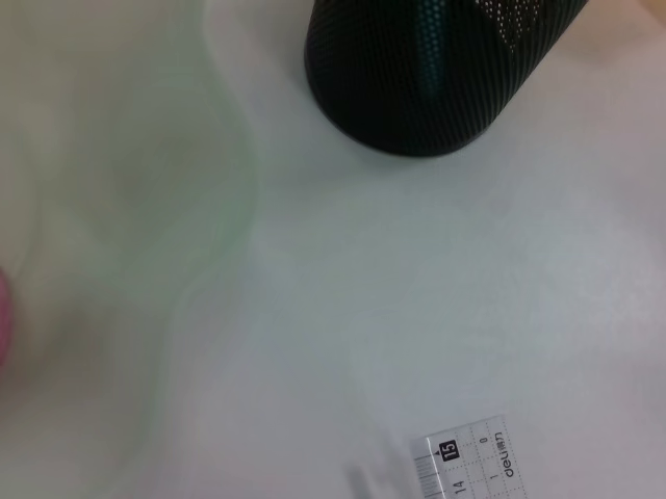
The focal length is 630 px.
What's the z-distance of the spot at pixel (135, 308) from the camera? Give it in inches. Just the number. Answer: 7.8
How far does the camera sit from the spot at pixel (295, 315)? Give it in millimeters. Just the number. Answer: 206
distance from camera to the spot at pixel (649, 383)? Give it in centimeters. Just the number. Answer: 21.9
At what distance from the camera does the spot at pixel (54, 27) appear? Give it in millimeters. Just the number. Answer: 226
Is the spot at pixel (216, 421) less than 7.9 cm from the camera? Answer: no
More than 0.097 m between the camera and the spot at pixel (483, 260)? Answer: yes
